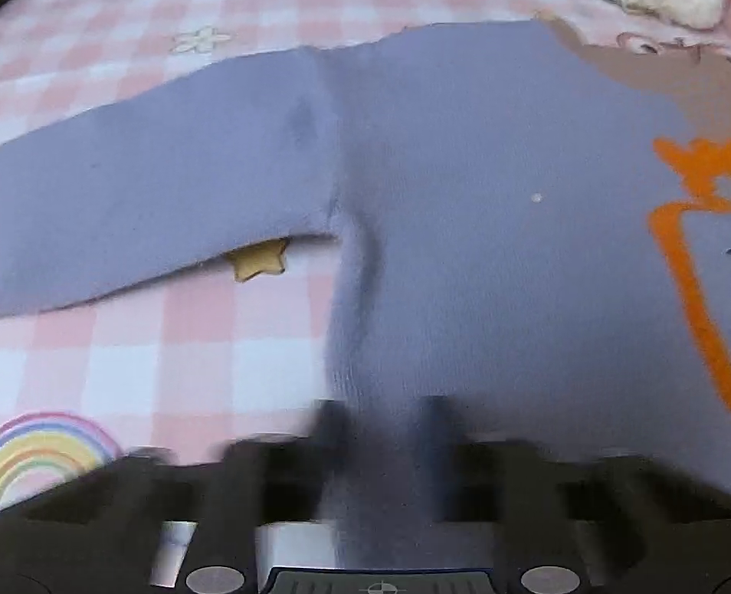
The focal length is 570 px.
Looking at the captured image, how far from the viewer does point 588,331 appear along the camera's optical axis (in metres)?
0.18

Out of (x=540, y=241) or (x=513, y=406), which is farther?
(x=540, y=241)

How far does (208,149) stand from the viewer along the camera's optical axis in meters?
0.24

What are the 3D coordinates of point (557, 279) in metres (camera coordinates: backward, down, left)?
(-0.191, -0.006, -0.066)

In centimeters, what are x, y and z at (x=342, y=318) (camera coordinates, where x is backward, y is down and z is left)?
(-18.0, 0.7, 0.7)

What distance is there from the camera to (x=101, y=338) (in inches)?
7.32

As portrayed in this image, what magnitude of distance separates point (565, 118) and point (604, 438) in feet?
0.51

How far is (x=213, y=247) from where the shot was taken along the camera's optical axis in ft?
0.67

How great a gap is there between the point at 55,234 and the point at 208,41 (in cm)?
17.4

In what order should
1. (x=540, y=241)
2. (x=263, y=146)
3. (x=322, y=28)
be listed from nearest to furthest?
(x=540, y=241) → (x=263, y=146) → (x=322, y=28)

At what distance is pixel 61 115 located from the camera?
26.9 centimetres

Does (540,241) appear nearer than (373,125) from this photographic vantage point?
Yes

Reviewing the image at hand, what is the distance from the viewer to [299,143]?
0.775 ft

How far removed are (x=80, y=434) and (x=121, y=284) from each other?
0.193 ft

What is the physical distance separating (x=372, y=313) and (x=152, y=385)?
75 mm

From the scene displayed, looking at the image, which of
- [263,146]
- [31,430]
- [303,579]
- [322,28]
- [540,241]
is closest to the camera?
[303,579]

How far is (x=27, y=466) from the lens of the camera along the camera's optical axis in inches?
6.09

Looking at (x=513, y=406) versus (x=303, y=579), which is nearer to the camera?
(x=303, y=579)

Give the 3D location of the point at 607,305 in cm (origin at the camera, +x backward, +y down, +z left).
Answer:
(-18.4, 0.3, -8.3)

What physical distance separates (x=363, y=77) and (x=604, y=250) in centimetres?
14.4

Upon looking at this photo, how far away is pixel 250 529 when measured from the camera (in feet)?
0.24

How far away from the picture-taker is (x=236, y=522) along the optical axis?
74 mm

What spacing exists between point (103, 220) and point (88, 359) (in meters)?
0.06
